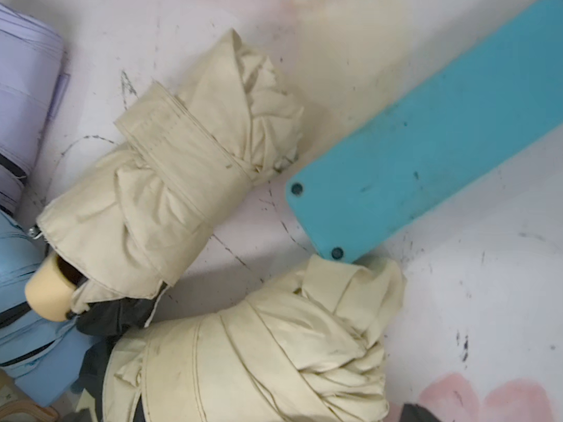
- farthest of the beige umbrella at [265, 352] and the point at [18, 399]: The point at [18, 399]
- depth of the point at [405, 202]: 17.6cm
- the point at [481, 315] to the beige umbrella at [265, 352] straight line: 12.3cm
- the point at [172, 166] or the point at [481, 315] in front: The point at [172, 166]
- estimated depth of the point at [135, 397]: 15.6cm
